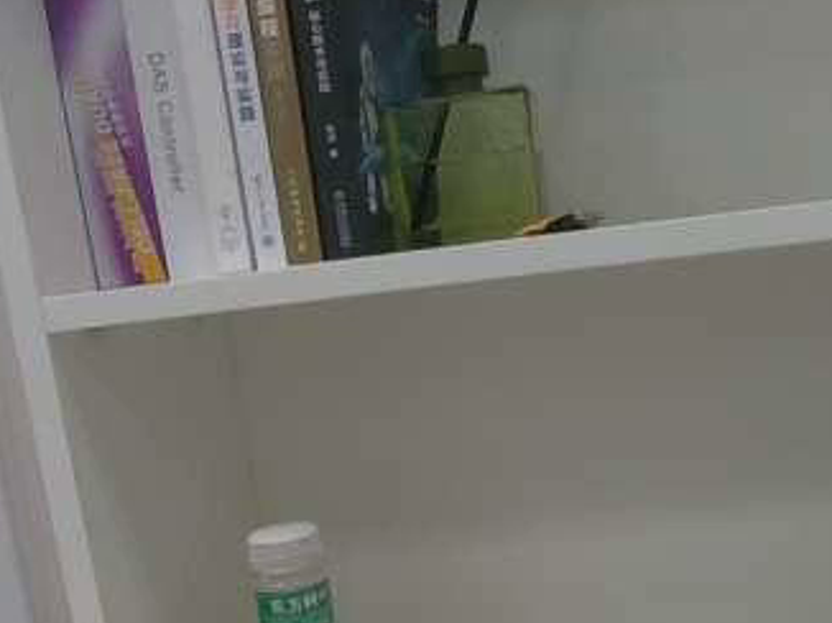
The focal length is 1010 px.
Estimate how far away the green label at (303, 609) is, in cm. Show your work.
Real span ≈ 4.0 cm
Edges: (258, 617), (331, 605)
Span in pixels = √((331 - 258)² + (617 - 605)²) = 74 px
Distance = focal length × real span / span in pixels = 1010 × 4.0 / 74 = 54.6 cm
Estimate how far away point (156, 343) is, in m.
0.636
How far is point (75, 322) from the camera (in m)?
0.512
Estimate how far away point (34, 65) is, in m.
0.528
